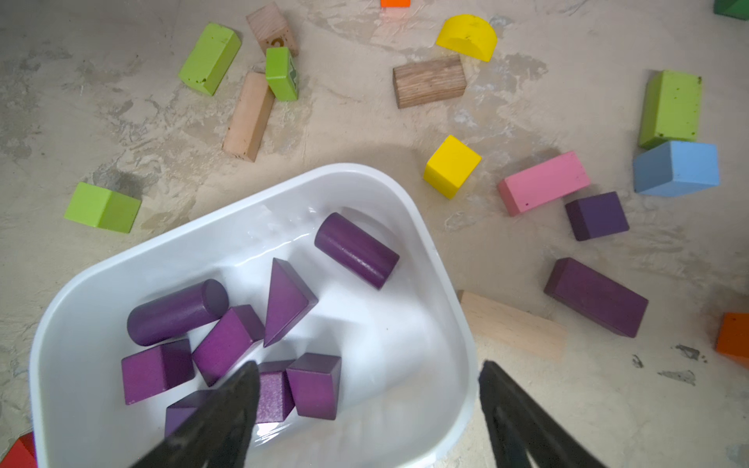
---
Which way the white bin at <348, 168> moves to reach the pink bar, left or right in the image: right.
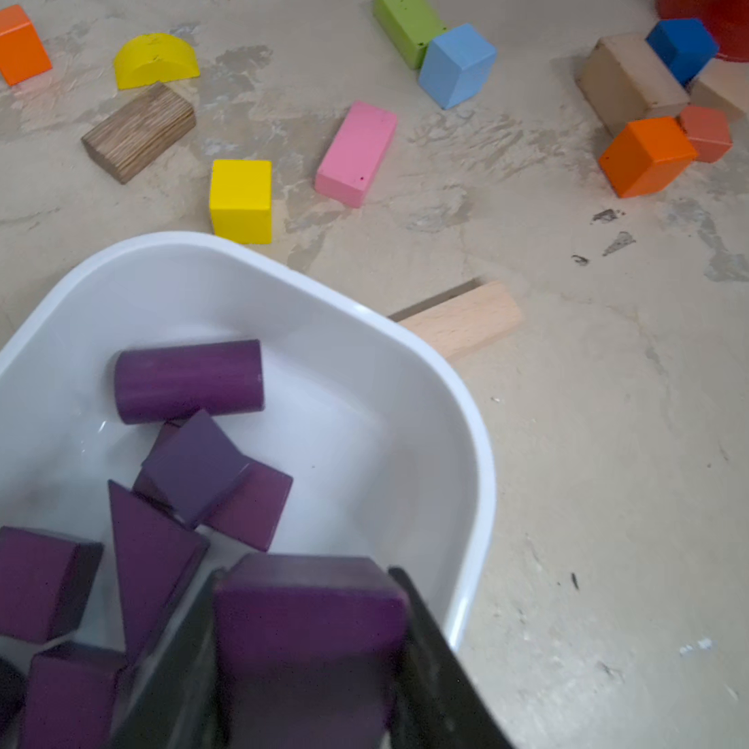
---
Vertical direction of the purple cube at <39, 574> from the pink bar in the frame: down
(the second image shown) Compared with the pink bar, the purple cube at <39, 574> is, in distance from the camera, closer.
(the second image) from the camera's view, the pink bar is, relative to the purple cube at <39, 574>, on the right.
